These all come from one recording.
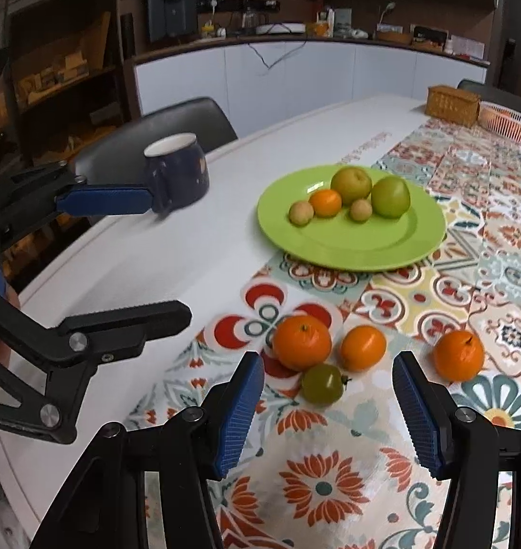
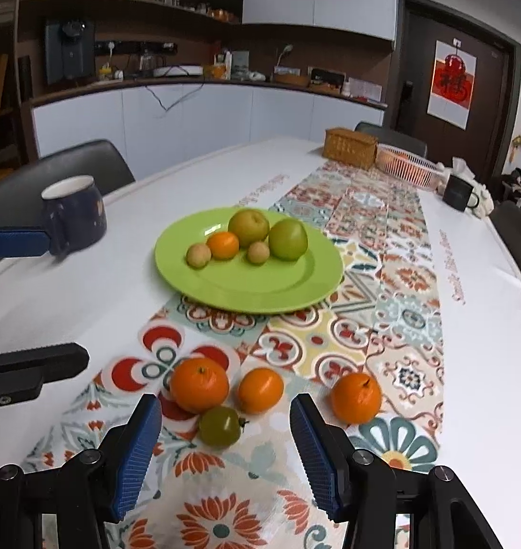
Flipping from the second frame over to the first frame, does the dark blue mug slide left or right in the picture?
right
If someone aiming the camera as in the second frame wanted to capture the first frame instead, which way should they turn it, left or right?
left
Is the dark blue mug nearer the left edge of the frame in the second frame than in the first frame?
yes
